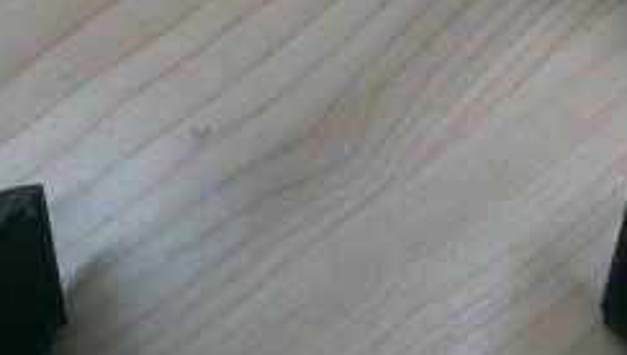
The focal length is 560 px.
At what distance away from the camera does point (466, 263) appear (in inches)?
3.97

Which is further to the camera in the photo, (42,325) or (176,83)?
(176,83)

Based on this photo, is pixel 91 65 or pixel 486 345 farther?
pixel 91 65

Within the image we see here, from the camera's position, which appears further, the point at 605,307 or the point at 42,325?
the point at 605,307

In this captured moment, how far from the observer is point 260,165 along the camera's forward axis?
107 mm

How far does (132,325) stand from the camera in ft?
0.305

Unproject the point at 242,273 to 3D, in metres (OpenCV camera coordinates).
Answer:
(-0.012, 0.017, 0.097)

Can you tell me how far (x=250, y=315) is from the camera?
95 millimetres

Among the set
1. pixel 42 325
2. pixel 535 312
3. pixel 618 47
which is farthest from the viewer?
pixel 618 47

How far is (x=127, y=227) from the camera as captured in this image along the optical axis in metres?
0.100

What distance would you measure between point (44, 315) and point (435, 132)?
0.252 ft

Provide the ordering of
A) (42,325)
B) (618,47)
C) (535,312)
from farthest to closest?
(618,47) > (535,312) > (42,325)

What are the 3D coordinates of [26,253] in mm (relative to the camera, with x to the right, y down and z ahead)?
(-39, 10, 74)

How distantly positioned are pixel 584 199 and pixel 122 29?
0.099m

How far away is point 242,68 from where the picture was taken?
11.6 centimetres

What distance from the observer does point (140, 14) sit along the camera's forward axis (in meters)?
0.122

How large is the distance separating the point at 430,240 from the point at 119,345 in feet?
0.190

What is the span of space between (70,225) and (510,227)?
81 millimetres

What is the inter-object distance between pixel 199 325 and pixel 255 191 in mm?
26

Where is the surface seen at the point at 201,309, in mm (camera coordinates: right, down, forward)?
(-19, 23, 95)

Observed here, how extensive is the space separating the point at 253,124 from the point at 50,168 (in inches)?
1.56

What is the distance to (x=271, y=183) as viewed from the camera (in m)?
0.105

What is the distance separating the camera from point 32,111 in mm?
110
